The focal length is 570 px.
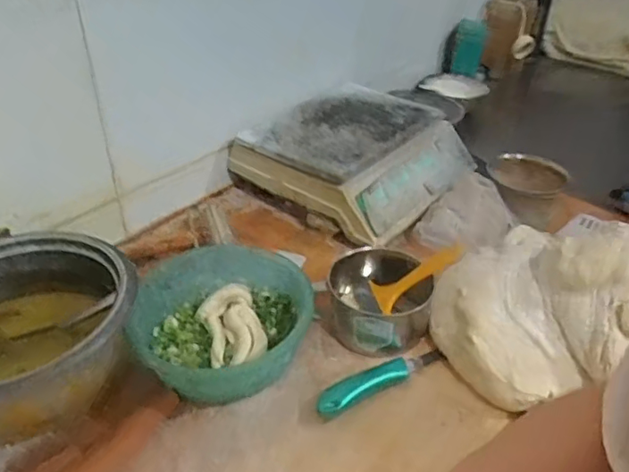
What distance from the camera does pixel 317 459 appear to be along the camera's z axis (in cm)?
62.2

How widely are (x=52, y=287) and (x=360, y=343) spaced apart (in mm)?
406

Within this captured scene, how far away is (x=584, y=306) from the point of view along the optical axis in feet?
2.152

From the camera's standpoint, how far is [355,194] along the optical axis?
0.857m

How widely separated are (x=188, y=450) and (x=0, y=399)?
0.199 m

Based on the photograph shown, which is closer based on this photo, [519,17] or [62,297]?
[62,297]

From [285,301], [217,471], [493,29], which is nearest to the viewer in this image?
[217,471]

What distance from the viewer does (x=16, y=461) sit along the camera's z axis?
61.4 centimetres

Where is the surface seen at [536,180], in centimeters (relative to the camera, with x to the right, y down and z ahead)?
(37.1, -9.3, 93.5)

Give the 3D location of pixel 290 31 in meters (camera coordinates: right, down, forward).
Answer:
(-0.065, -0.565, 1.573)

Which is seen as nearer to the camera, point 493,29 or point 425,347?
point 425,347

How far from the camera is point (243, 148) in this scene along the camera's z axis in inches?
37.44

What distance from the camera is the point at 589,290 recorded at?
66.0 cm

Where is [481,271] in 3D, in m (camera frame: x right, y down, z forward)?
(0.231, 0.049, 0.780)

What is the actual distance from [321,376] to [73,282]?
0.346 metres

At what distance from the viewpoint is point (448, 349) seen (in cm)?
72.4

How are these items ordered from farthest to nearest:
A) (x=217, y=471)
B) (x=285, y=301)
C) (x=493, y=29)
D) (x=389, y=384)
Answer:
(x=493, y=29), (x=285, y=301), (x=389, y=384), (x=217, y=471)

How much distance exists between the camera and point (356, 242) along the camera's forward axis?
2.898ft

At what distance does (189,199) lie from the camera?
1033 mm

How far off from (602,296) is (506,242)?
0.239m

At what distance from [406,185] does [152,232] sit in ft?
1.367
